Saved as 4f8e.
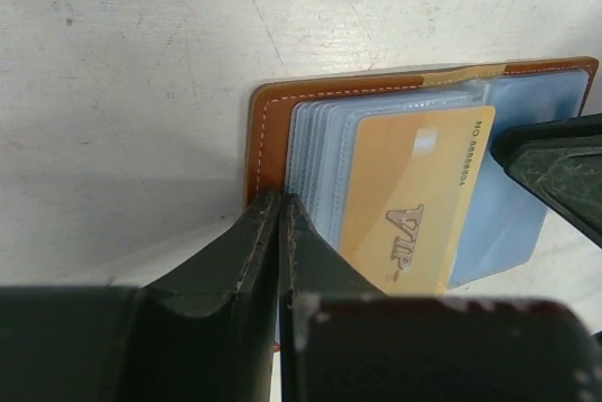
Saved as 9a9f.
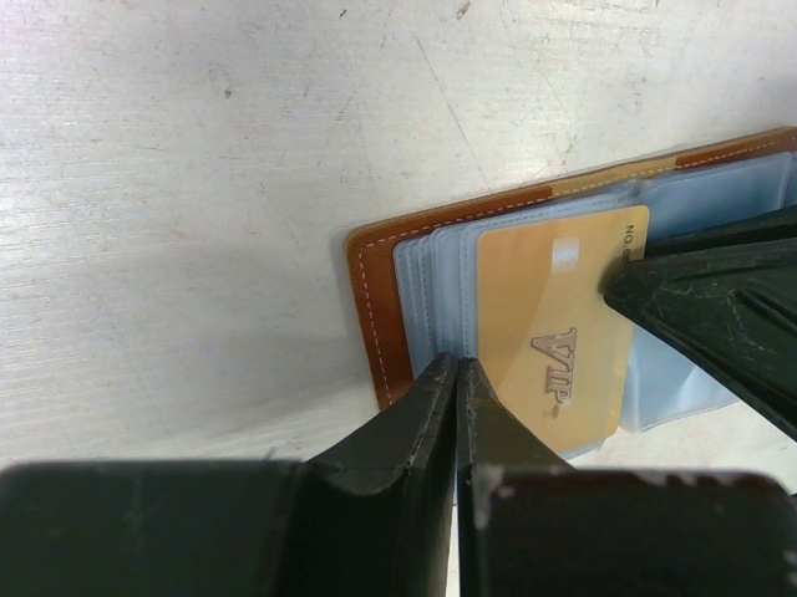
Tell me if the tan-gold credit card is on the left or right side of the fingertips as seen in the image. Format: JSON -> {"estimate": "right"}
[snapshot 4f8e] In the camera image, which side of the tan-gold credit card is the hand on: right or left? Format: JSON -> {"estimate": "left"}
